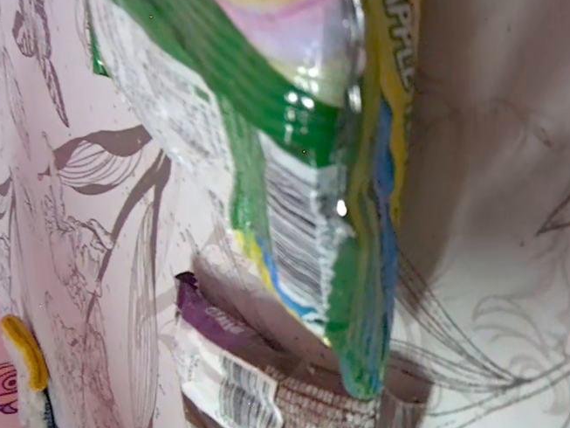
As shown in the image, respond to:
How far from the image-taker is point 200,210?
0.223 m

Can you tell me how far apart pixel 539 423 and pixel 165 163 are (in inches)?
6.76

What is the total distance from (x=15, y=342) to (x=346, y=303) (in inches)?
22.23

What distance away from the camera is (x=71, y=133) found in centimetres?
34.7

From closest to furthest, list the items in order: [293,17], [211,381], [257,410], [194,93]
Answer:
[293,17], [194,93], [257,410], [211,381]

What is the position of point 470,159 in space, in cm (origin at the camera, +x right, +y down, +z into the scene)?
(3.4, -0.9, 10.4)

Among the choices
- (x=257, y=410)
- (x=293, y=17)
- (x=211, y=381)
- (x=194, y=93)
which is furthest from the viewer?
(x=211, y=381)

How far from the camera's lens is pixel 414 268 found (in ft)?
0.418

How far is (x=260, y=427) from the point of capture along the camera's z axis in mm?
169

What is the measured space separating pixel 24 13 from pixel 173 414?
0.722 feet

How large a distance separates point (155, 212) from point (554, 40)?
0.661 ft

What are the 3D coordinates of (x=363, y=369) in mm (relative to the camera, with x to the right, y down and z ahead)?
(16, 28, 115)

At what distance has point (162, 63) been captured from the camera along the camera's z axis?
12.9cm

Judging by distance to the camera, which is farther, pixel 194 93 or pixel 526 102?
pixel 194 93

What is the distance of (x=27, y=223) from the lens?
1.694 feet

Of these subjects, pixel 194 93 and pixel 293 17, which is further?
pixel 194 93

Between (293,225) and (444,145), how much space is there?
0.107 ft

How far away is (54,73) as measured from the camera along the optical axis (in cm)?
34.6

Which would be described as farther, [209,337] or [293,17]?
[209,337]

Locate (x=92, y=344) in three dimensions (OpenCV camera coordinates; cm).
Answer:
(-10.9, 7.4, 41.7)

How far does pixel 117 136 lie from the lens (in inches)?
11.12

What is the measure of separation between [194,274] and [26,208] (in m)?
0.298

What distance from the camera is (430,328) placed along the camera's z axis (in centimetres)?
12.6
